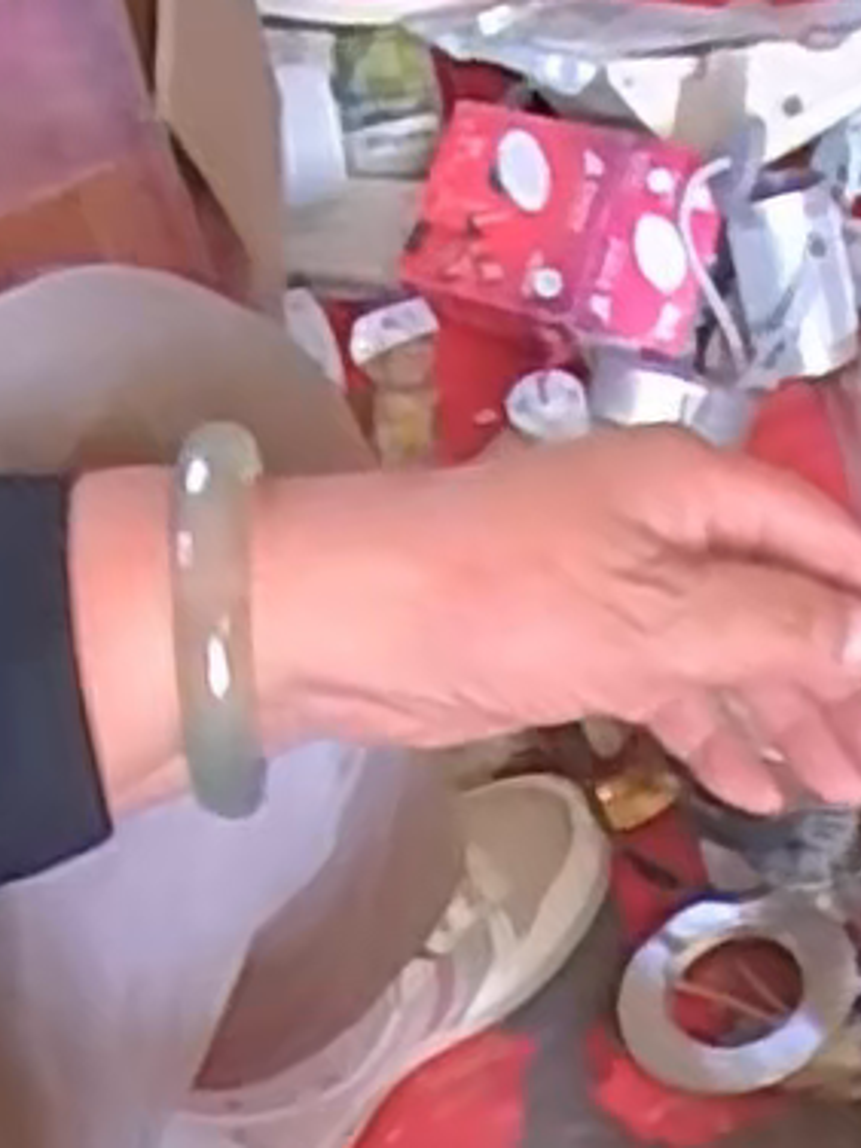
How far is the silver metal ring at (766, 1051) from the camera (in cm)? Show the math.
Edge pixels: (617, 998), (856, 998)
Physical size ~ 9.7 cm
Size in the image = 856 - 617 = 239 px
Focal length ~ 1990 px
Distance from the camera = focal length * physical size / size in the image = 1990 * 9.7 / 239 = 80.8 cm
